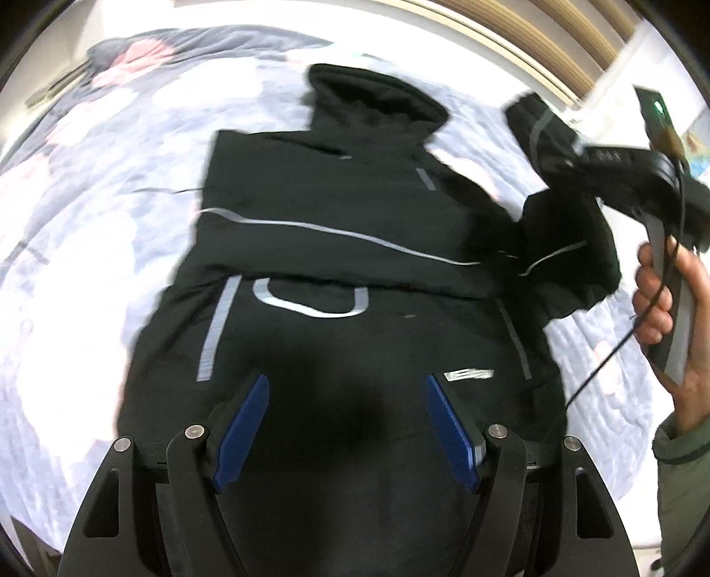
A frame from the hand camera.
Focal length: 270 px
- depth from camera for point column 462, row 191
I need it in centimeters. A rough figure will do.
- ~40 cm
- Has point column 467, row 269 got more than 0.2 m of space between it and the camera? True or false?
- true
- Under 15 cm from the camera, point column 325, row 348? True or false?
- false
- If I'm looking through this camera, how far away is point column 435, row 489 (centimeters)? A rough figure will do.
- ~22 cm
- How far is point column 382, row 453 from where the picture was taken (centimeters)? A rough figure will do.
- ~23 cm
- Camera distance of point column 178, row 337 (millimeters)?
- ~214 mm
